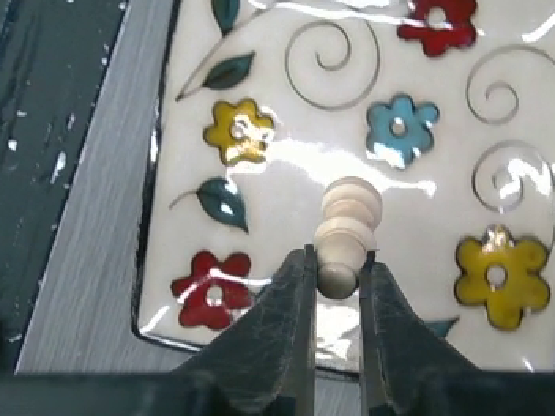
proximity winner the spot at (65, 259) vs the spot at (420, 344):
The spot at (420, 344).
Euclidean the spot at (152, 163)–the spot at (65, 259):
3 in.
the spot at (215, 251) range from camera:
12 in.
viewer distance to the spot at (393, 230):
12 in.
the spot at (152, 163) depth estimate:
12 in.
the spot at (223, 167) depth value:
12 in.
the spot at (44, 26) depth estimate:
14 in.
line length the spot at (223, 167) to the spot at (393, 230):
4 in.
